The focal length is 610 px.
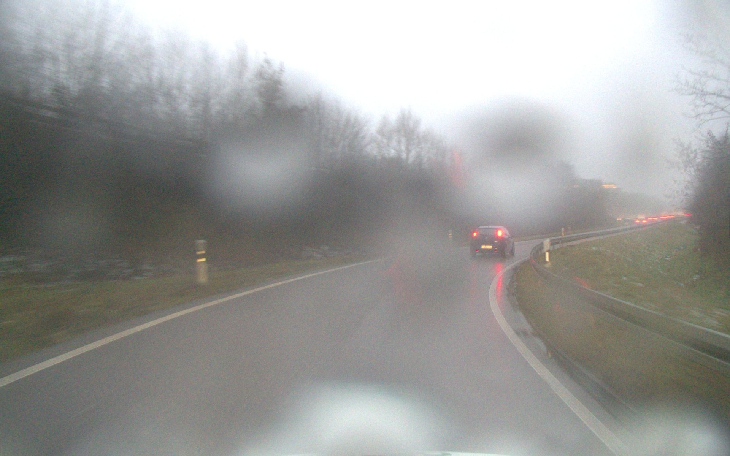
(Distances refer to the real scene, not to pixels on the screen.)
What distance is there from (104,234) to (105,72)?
505 cm

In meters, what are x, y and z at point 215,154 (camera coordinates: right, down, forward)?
(-7.29, -3.12, 28.69)

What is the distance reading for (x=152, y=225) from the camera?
2222 cm

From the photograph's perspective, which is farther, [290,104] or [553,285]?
[290,104]

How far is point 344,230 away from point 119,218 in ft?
66.1

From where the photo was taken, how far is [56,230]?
18.2m

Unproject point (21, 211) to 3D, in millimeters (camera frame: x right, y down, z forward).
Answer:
(-10108, -368, 17728)

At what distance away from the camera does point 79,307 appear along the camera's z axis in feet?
28.9

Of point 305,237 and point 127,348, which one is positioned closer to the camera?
point 127,348

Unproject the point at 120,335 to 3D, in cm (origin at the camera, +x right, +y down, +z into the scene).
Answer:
(-308, 130, 755)

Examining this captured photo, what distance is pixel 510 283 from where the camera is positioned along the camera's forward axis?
41.5 ft

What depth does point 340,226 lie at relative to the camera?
39121 mm

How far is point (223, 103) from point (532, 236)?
22318 millimetres

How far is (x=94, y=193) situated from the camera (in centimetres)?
1971

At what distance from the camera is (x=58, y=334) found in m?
7.30

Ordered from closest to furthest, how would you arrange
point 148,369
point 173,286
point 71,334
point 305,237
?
point 148,369
point 71,334
point 173,286
point 305,237

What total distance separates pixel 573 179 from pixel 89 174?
48.6 feet

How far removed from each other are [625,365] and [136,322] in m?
6.12

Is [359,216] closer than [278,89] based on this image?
No

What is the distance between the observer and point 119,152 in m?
20.6

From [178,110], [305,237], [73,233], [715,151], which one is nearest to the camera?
[73,233]

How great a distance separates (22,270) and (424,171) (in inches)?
1644

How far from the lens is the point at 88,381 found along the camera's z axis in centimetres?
534
